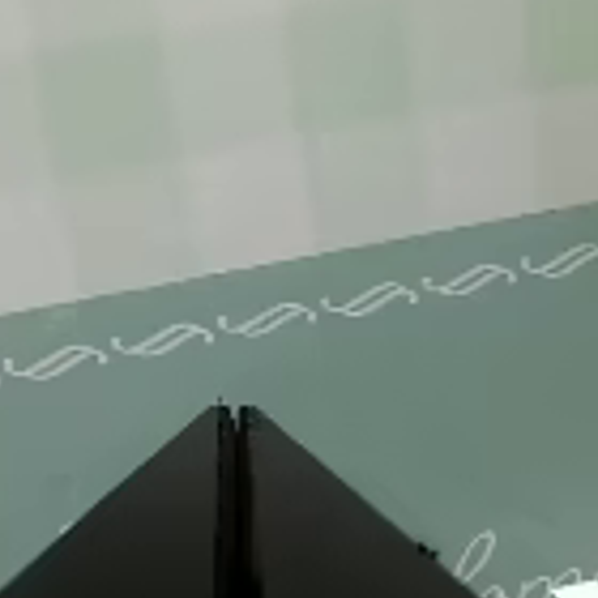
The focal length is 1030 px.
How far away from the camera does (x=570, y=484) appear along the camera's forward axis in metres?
0.370

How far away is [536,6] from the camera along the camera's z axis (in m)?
0.337

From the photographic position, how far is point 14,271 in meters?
0.320

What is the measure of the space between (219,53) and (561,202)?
126 mm

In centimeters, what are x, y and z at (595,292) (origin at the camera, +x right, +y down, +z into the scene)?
(10.2, -0.2, 36.0)

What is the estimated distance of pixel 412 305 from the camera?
1.140 ft

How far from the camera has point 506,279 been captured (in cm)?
35.3

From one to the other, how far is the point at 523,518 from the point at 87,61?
216 millimetres

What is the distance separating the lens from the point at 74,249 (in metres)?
0.322

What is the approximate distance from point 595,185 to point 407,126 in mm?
70

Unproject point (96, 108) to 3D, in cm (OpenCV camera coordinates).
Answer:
(-6.3, -5.9, 31.6)

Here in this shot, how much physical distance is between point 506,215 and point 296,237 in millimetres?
72

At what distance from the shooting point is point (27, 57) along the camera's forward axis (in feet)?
1.014

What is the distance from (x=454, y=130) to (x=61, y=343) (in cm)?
14.6

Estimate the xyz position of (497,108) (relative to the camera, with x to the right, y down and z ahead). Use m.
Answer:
(0.065, -0.063, 0.341)

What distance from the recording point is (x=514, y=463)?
36.5 cm

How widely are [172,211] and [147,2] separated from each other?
0.065 m

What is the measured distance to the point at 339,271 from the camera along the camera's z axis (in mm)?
340
